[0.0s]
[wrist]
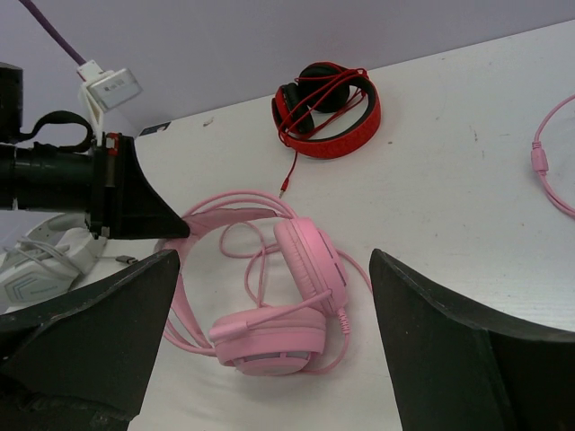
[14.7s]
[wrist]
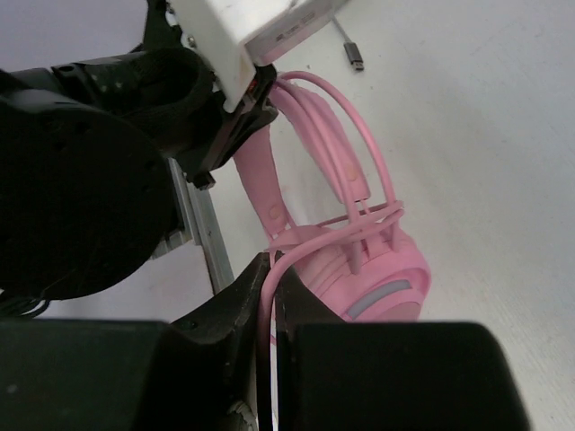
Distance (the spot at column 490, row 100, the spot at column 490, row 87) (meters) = 0.016
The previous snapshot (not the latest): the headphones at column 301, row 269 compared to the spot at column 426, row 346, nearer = spot at column 426, row 346
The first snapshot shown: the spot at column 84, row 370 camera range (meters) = 0.083
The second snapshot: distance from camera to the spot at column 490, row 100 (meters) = 0.384
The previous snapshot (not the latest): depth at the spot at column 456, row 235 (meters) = 0.377
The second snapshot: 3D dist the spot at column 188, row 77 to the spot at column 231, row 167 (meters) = 0.341
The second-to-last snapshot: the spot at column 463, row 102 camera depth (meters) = 0.498
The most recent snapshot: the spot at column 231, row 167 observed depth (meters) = 0.511
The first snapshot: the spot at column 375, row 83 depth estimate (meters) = 0.624
